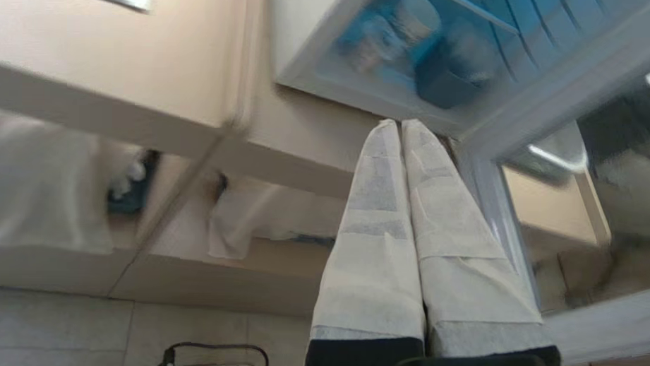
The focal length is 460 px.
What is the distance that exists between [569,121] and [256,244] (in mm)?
726

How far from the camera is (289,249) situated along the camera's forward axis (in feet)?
3.745

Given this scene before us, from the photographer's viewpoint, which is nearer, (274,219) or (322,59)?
(322,59)

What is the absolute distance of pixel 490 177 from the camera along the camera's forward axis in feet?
2.400

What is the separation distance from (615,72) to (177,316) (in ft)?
4.001

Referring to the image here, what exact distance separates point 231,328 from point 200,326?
0.090m

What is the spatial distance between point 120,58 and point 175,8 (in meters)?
0.121

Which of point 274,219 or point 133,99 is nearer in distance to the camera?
point 133,99

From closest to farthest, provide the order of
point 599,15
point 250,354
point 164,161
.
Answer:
point 599,15
point 164,161
point 250,354

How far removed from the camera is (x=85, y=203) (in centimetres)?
87.4

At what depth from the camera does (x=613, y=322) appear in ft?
1.694

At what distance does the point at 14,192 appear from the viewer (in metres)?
0.836

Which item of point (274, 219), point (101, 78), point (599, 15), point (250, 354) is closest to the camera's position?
point (101, 78)

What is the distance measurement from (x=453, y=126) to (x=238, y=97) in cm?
38.0

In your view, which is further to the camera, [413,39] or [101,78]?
[413,39]

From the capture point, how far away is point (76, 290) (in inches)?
46.91

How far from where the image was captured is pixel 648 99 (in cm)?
55.3

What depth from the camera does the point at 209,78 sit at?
23.63 inches

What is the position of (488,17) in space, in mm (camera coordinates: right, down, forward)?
(245, -249, 664)

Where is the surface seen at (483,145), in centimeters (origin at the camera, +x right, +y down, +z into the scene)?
(26.1, -6.2, 73.7)

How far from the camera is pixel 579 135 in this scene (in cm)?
64.3

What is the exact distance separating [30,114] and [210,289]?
744 mm

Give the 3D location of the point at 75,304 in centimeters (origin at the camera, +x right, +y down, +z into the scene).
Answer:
(-62.7, 30.4, 122.7)
